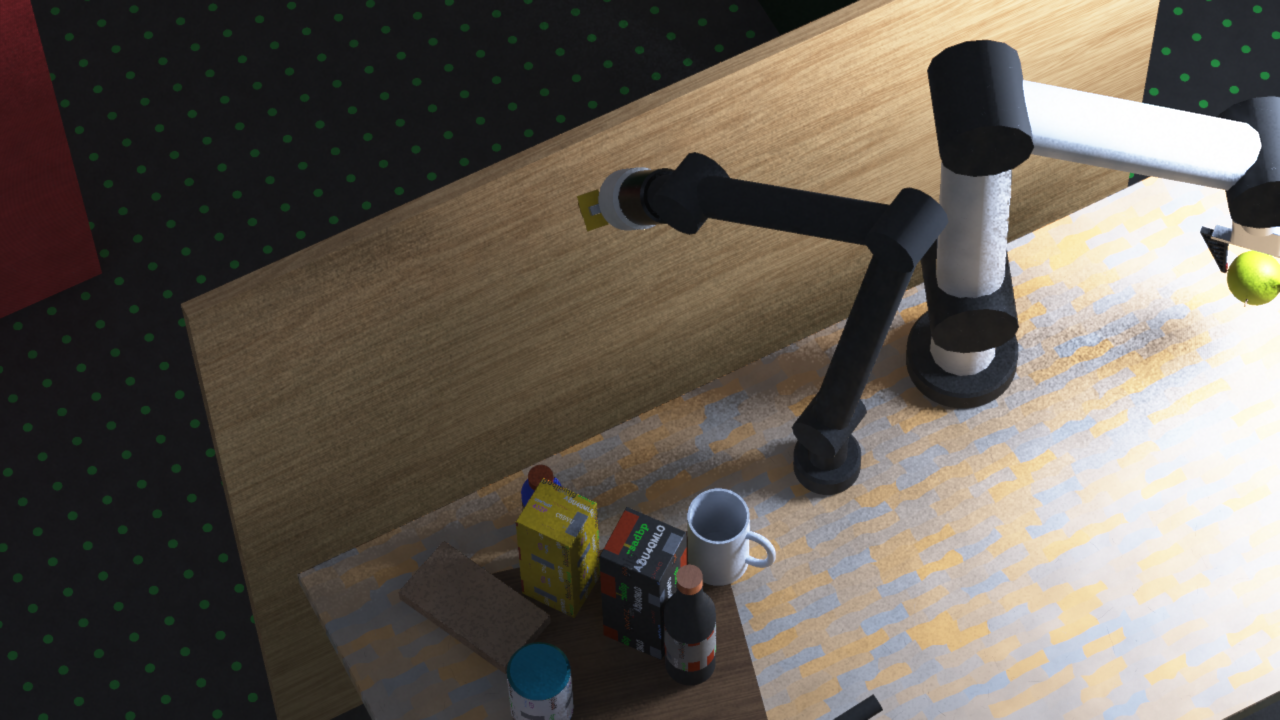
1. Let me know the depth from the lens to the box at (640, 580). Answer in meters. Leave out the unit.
4.56
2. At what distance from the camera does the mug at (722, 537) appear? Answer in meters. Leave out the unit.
4.79
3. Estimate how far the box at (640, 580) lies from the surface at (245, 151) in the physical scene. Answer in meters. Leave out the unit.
1.81
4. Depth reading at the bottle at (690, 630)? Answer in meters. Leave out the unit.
4.58
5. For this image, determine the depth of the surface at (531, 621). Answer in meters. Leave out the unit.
4.72
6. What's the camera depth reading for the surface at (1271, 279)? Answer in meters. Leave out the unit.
4.78
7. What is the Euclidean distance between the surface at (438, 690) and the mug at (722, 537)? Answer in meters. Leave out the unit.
0.39
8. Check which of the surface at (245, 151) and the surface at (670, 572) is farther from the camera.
surface at (245, 151)
